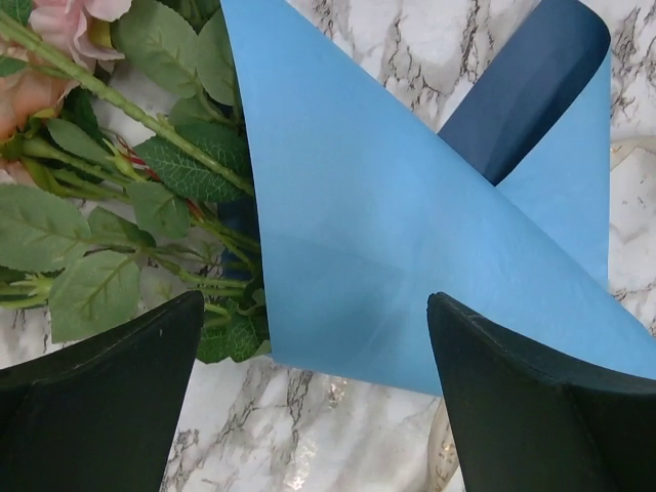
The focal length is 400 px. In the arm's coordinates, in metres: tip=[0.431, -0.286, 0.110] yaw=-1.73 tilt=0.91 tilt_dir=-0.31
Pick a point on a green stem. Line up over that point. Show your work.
Green stem: pixel (124, 103)
Spot straight below the gripper: (308, 298)
Error right in the image: about -0.076 m
Error up in the image: about 0.082 m
Image right, in the arm's axes = (cos(yaw), sin(yaw)) = (cos(-1.73), sin(-1.73)) = (-0.159, -0.987)
Image up, in the arm's axes = (-sin(yaw), cos(yaw)) = (0.987, -0.159)
Move = error right * image right + error up * image up = -0.076 * (-0.159, -0.987) + 0.082 * (0.987, -0.159) = (0.093, 0.062) m
Goal = tip + move = (0.431, -0.286) + (0.093, 0.062) = (0.524, -0.224) m
Distance to move = sqrt(0.093^2 + 0.062^2) = 0.112 m
Lined up before the move (within 0.02 m)? 0.112 >= 0.02, so no
